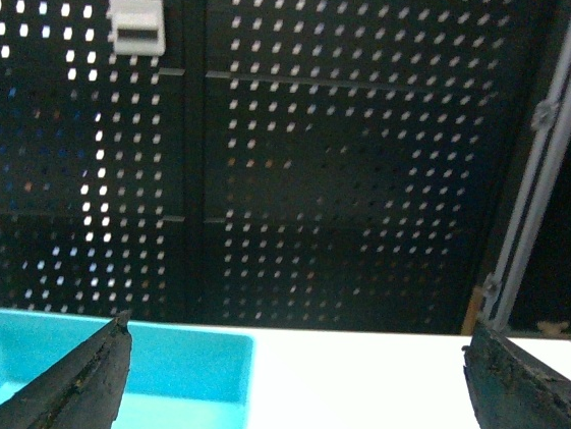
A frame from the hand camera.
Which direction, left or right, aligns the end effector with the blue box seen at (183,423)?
Looks like left.
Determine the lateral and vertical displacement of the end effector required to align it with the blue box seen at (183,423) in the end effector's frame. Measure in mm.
You'd move 97 millimetres left and 323 millimetres down.
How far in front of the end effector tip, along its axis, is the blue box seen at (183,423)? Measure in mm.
I'd say 203 millimetres.
